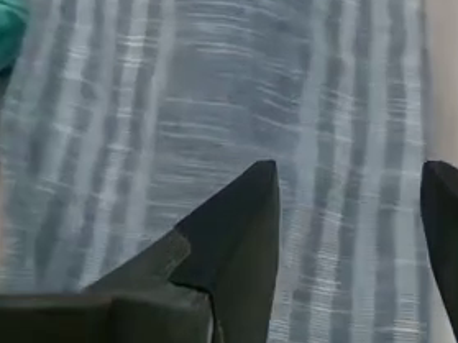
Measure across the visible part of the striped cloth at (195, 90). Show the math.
True size: about 19.2 cm
Opposite edges: (9, 90), (427, 90)
Size in the image = 427 - 9 = 418 px
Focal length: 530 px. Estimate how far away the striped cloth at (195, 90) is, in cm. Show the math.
Depth = focal length * true size / size in the image = 530 * 19.2 / 418 = 24.3 cm
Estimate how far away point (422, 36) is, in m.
0.26
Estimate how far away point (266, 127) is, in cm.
22.6
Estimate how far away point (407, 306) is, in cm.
21.5
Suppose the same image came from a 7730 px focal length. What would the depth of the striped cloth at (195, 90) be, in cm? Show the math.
Depth = focal length * true size / size in the image = 7730 * 19.2 / 418 = 355.1 cm
